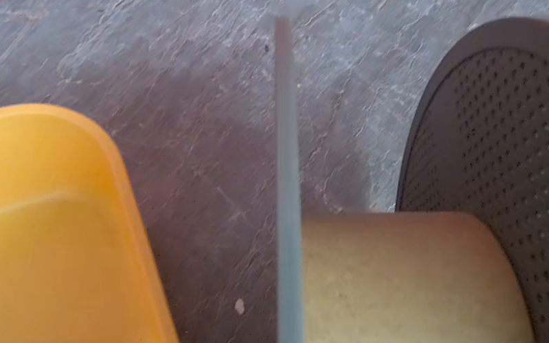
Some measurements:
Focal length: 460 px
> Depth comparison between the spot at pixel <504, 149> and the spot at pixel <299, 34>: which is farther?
Given the spot at pixel <504, 149> and the spot at pixel <299, 34>, the farther one from the lens is the spot at pixel <299, 34>.
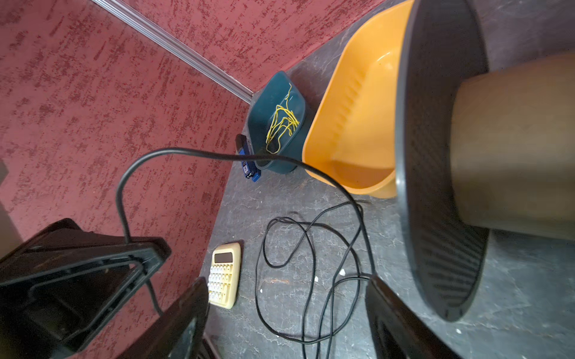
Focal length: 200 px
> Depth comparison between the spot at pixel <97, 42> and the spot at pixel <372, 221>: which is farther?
Given the spot at pixel <97, 42> and the spot at pixel <372, 221>, the farther one from the lens is the spot at pixel <97, 42>.
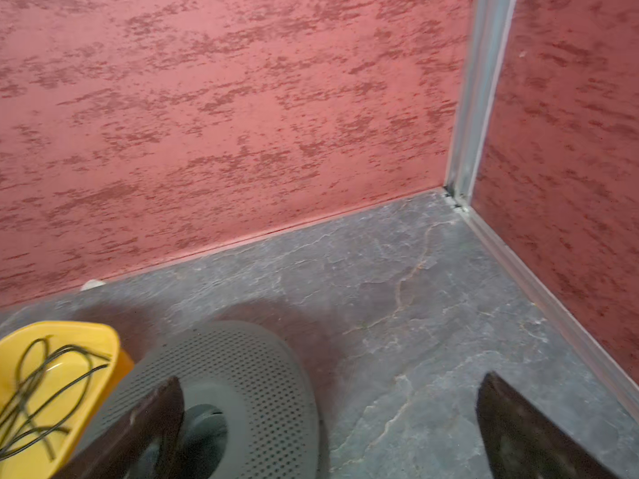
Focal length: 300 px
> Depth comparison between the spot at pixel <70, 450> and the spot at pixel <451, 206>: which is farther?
Given the spot at pixel <70, 450> and the spot at pixel <451, 206>, the farther one from the lens is the spot at pixel <451, 206>.
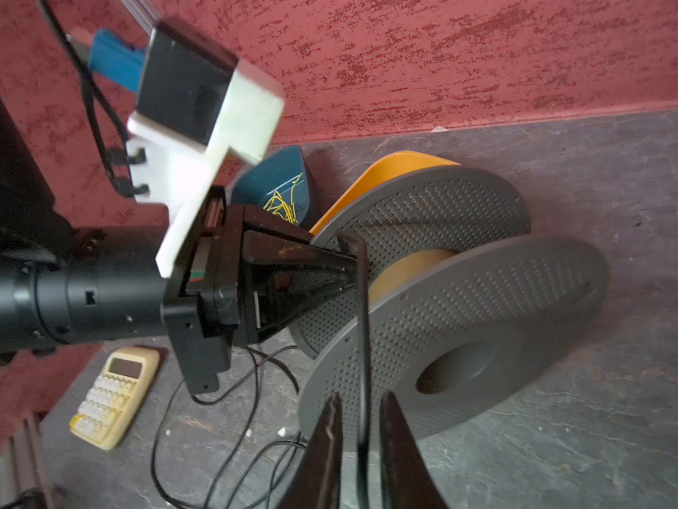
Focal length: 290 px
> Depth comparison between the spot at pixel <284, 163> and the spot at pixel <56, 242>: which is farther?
Given the spot at pixel <284, 163> and the spot at pixel <56, 242>, the farther one from the lens is the spot at pixel <284, 163>.
